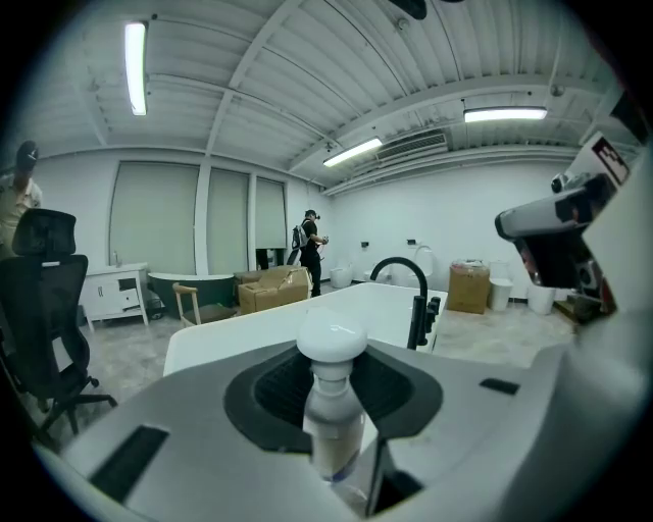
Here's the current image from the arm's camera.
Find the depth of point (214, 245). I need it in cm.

Roughly 241 centimetres from the viewpoint.

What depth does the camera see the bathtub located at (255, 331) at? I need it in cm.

Roughly 65 centimetres.

